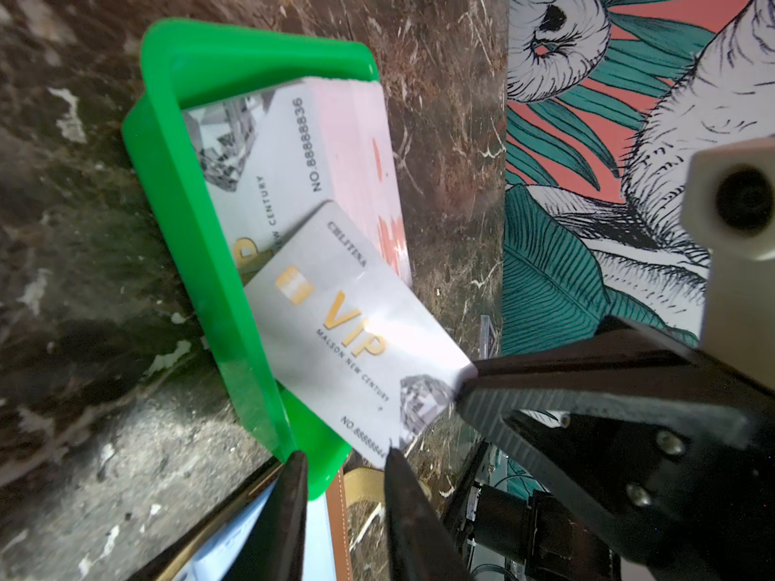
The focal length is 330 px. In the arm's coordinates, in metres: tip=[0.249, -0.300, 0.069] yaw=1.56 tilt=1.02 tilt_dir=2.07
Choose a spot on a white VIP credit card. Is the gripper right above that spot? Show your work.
White VIP credit card: at (360, 352)
Going straight down, the gripper lands at: (253, 433)
Offset right in the picture ~ 0.024 m
Offset up in the picture ~ 0.026 m
Picture right, in the arm's axes = (cos(yaw), sin(yaw)) = (cos(1.56), sin(1.56)) = (0.011, 1.000)
Picture up, in the arm's axes = (-sin(yaw), cos(yaw)) = (-1.000, 0.011)
Move = offset right * picture right + offset up * picture up = 0.024 * (0.011, 1.000) + 0.026 * (-1.000, 0.011) = (-0.026, 0.024) m
Target = tip + move = (0.249, -0.300) + (-0.026, 0.024) = (0.223, -0.276) m
Distance to move = sqrt((-0.026)**2 + 0.024**2) = 0.035 m
Lined up (within 0.02 m)? 0.035 >= 0.02, so no
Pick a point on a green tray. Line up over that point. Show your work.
Green tray: at (205, 63)
Going straight down, the gripper lands at: (253, 433)
Offset right in the picture ~ -0.029 m
Offset up in the picture ~ 0.099 m
Picture right, in the arm's axes = (cos(yaw), sin(yaw)) = (cos(1.56), sin(1.56)) = (0.011, 1.000)
Picture up, in the arm's axes = (-sin(yaw), cos(yaw)) = (-1.000, 0.011)
Move = offset right * picture right + offset up * picture up = -0.029 * (0.011, 1.000) + 0.099 * (-1.000, 0.011) = (-0.099, -0.028) m
Target = tip + move = (0.249, -0.300) + (-0.099, -0.028) = (0.150, -0.328) m
Distance to move = sqrt((-0.099)**2 + (-0.028)**2) = 0.103 m
Lined up before moving (within 0.02 m)? 0.103 >= 0.02, so no
